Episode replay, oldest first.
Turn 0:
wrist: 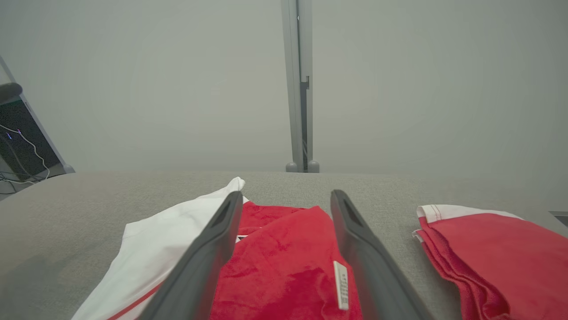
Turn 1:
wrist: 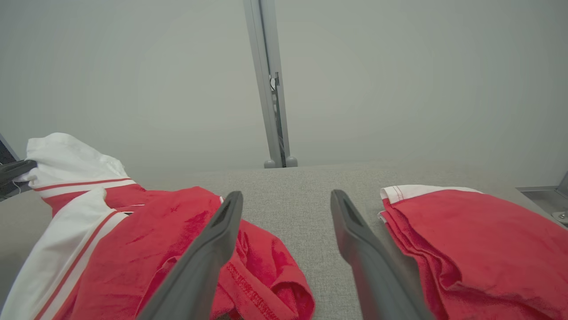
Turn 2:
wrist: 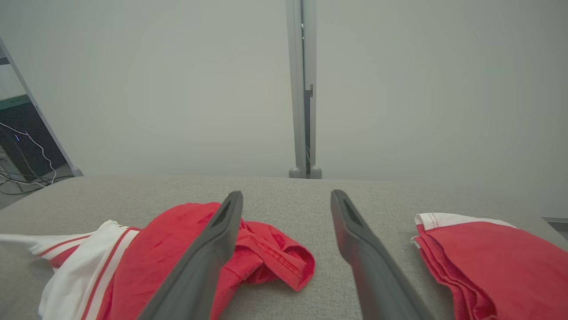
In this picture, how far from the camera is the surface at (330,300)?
0.220 m
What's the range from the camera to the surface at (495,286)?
0.171 m
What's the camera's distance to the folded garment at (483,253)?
0.213 m
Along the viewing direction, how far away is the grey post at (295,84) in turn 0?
0.616 m
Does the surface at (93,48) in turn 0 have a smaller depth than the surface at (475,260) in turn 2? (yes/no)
No
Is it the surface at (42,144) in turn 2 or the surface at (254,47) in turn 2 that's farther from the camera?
The surface at (42,144) in turn 2
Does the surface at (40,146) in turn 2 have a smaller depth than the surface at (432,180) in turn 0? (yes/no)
No
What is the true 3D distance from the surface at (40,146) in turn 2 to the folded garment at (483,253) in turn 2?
2.360 m
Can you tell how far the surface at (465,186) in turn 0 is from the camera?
0.366 m
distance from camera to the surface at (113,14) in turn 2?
0.602 m
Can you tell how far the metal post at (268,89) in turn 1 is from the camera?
0.628 m
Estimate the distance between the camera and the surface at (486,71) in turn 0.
0.518 m
